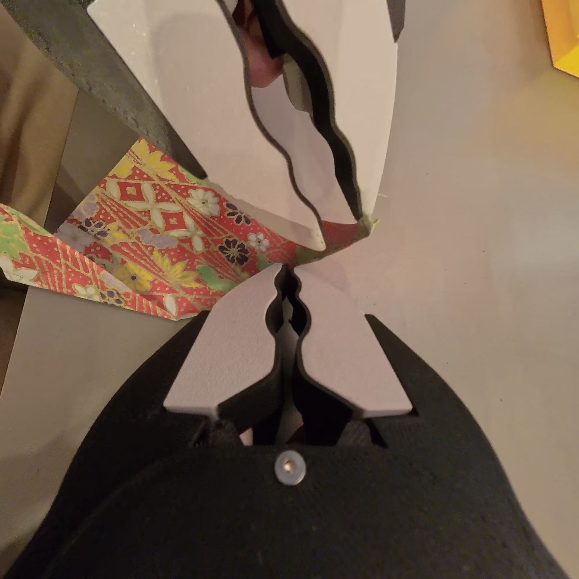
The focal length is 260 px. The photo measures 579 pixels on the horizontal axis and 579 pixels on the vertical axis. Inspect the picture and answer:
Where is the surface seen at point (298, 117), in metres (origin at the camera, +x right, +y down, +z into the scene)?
(0.006, -0.112, 0.168)

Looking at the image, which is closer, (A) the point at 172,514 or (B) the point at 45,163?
(A) the point at 172,514

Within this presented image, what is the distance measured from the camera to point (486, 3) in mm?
248

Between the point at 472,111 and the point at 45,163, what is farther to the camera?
the point at 472,111

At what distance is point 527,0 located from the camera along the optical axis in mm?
268

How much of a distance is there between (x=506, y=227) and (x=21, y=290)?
0.37 metres

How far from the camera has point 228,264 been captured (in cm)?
13.8

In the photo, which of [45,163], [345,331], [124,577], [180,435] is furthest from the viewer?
[45,163]

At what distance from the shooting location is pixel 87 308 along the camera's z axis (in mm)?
118

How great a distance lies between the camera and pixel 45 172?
16.2 centimetres

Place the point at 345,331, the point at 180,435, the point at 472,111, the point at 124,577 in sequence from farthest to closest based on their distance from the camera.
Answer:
the point at 472,111 > the point at 345,331 > the point at 180,435 > the point at 124,577

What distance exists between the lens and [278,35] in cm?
7.5

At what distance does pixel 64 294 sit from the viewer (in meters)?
0.12

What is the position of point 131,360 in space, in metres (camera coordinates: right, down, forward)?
(-0.073, 0.033, 0.119)

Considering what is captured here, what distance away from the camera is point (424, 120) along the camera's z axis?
0.20 meters

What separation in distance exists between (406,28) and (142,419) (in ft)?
1.03

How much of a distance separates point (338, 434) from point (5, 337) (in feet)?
0.71

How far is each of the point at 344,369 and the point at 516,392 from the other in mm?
175

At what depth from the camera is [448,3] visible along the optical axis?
0.759ft

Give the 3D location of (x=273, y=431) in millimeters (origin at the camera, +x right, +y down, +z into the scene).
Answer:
(-8, 71, 129)

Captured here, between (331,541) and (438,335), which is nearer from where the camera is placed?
(331,541)

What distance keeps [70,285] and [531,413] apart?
27.6cm

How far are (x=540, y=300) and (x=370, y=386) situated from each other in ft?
0.69
